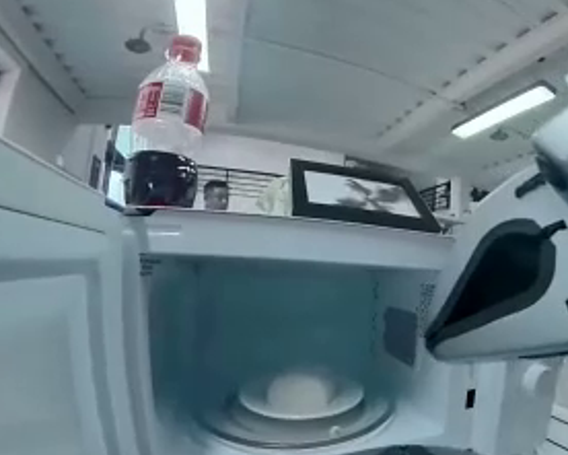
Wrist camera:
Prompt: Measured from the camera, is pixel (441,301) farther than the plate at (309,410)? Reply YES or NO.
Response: NO

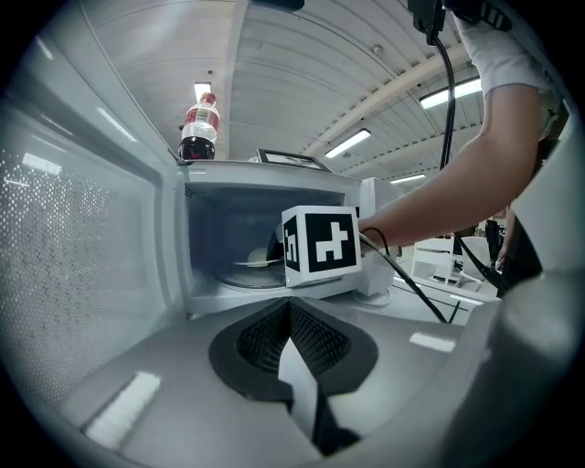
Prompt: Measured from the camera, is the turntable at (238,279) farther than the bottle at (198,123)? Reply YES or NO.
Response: YES

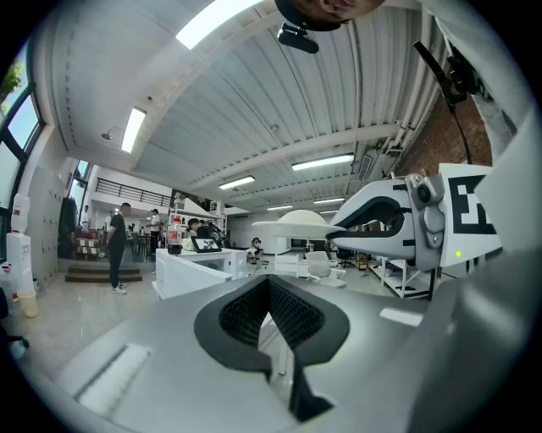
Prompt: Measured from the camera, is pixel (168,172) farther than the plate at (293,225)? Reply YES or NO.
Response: YES

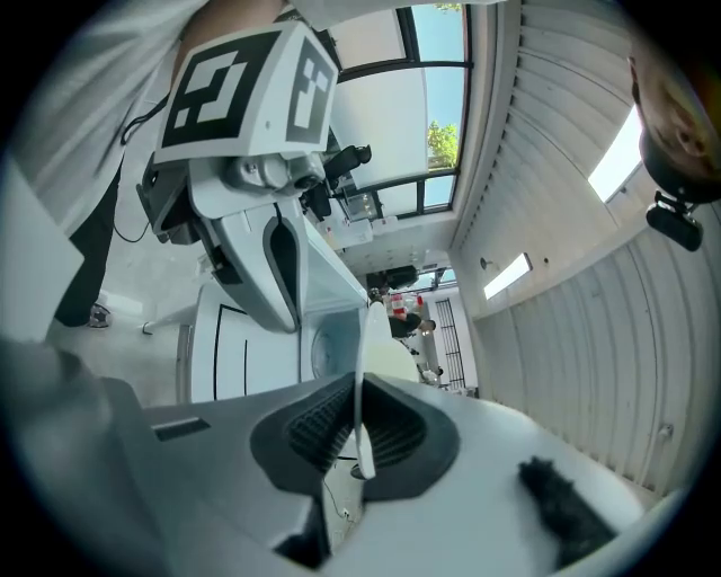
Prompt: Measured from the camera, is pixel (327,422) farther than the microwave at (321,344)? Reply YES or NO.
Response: NO

